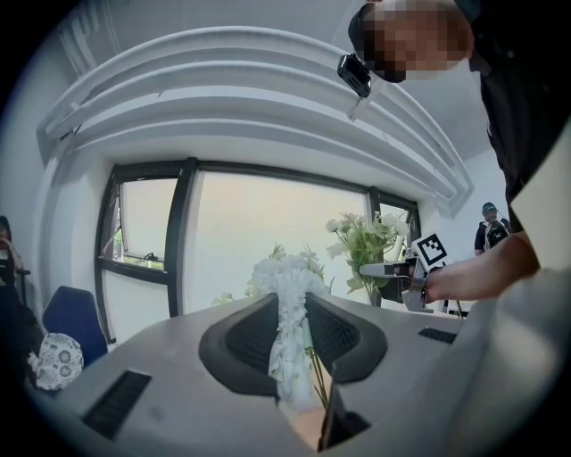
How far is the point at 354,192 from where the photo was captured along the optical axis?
1203 mm

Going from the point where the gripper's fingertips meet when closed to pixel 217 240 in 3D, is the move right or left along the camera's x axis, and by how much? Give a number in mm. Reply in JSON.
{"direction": "left", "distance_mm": 497}

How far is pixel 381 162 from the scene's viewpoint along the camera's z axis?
3.011 feet

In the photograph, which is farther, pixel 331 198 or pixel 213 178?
pixel 331 198

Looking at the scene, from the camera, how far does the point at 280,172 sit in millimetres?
992

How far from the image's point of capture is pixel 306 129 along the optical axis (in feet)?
2.54

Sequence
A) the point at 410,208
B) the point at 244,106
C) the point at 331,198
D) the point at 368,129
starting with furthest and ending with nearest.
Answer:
the point at 410,208 → the point at 331,198 → the point at 368,129 → the point at 244,106

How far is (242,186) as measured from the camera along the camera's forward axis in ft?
3.18

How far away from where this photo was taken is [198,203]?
34.64 inches

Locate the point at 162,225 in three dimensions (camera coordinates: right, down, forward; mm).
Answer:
(-907, -19, 779)

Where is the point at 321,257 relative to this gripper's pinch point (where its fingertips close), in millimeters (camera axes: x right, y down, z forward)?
(269, 182, 930)

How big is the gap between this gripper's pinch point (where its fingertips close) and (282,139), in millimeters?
851

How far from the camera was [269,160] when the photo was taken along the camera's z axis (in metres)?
0.90

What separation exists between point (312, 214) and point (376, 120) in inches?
32.21

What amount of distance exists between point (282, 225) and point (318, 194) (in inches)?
16.36

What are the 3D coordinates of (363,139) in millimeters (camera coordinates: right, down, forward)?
(582, -673, 834)

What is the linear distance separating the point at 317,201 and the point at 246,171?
61.0 cm

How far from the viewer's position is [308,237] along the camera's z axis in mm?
1036

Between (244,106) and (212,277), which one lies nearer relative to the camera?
(244,106)

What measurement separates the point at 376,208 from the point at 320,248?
2.283 ft

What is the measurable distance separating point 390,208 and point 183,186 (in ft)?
6.59

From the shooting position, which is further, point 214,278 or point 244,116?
point 214,278

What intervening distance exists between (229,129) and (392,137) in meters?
1.11

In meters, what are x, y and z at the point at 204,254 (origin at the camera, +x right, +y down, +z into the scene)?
(-0.574, 0.188, 0.847)

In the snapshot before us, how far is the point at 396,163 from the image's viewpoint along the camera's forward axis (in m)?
0.97

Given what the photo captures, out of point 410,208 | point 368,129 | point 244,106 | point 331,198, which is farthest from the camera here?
point 410,208

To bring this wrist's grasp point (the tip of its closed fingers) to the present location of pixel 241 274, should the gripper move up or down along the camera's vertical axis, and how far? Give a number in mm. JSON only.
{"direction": "down", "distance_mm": 273}
